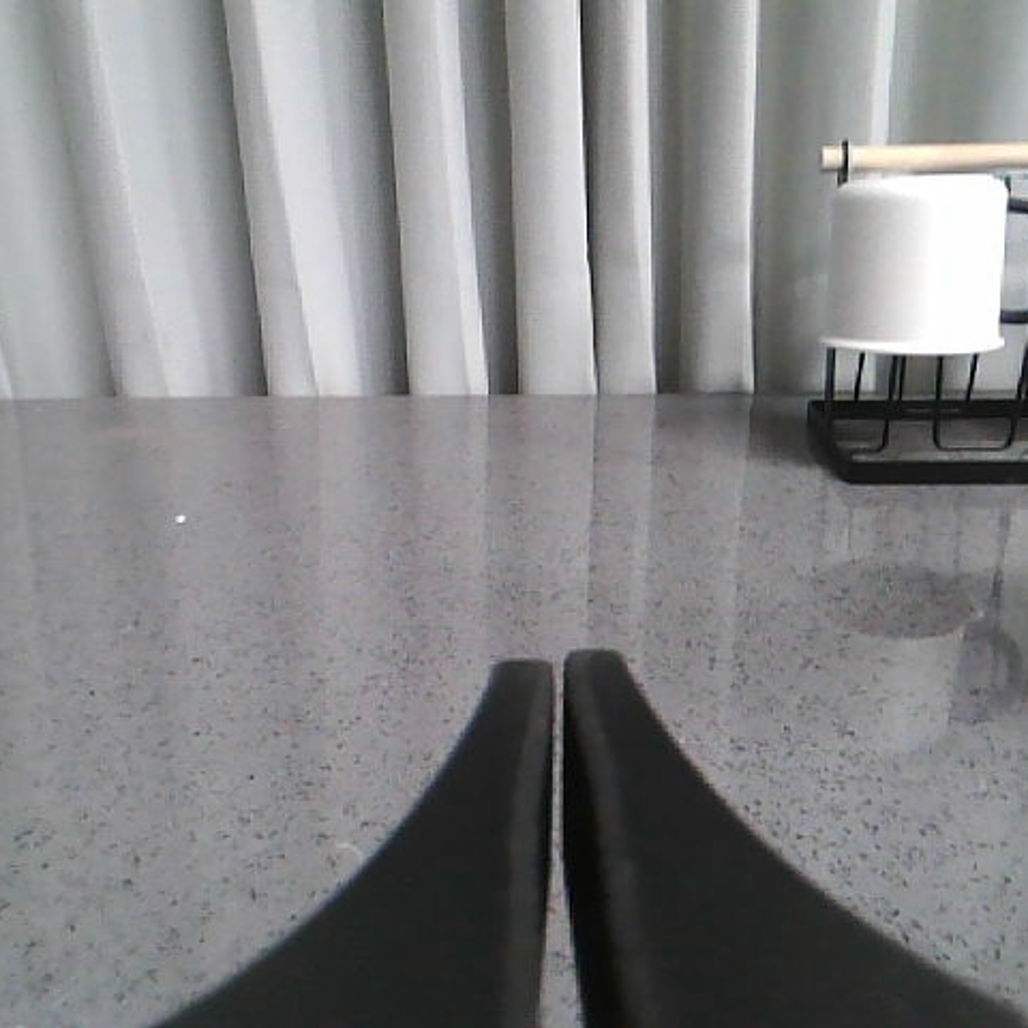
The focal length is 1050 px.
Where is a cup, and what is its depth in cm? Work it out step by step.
Location: (915, 258)
Opposite edges: (950, 174), (950, 354)
Apparent size = 354 - 174 = 180 px
Physical size: about 8.8 cm
Distance = focal length * physical size / apparent size = 1050 * 8.8 / 180 = 51.3 cm
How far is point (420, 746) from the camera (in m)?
0.345
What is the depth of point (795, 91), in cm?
73.7
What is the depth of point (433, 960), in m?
0.064
